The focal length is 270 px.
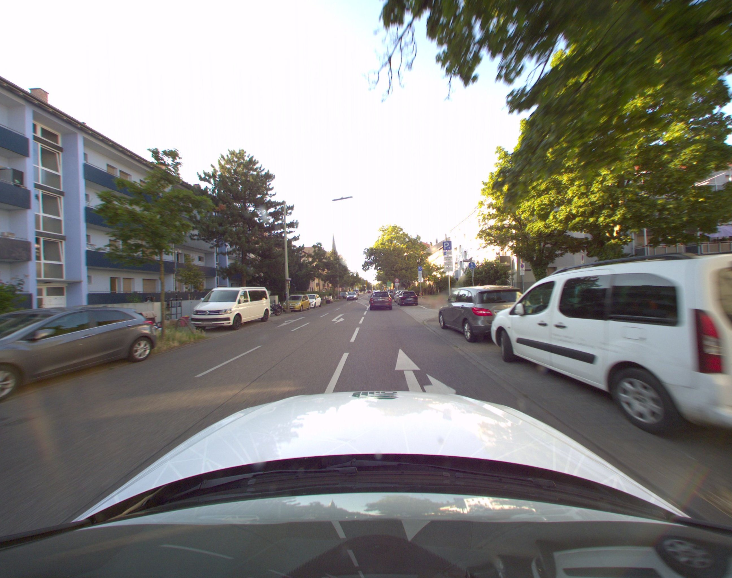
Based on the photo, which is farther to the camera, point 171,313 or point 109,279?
point 109,279

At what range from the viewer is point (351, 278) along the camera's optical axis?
66422mm

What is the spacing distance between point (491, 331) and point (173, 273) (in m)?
27.8

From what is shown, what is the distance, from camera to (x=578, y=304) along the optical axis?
12.1 ft

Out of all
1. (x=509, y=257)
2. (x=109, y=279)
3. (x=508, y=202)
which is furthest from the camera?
(x=509, y=257)

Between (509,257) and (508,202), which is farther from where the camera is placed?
(509,257)

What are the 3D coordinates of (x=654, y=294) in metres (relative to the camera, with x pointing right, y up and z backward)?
(2.82, -0.07, -2.73)

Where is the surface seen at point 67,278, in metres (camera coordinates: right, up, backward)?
(-19.01, 0.55, -17.16)

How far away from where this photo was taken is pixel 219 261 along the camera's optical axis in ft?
111

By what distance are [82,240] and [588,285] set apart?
25.3 m

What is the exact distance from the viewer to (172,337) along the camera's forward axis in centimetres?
930

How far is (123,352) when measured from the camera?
6687 mm

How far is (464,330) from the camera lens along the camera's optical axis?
8.03m

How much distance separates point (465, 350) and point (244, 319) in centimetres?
1081

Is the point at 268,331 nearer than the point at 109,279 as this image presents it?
Yes

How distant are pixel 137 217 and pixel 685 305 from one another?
10.5 m

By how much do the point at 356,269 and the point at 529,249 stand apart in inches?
2350

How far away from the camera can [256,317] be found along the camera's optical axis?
581 inches

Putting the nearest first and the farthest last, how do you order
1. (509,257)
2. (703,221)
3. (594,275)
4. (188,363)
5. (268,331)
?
(594,275) → (188,363) → (268,331) → (703,221) → (509,257)

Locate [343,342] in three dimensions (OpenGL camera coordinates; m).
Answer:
(-0.83, -1.63, -8.23)

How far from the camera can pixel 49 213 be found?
1725cm

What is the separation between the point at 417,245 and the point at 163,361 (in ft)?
136

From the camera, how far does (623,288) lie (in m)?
3.03
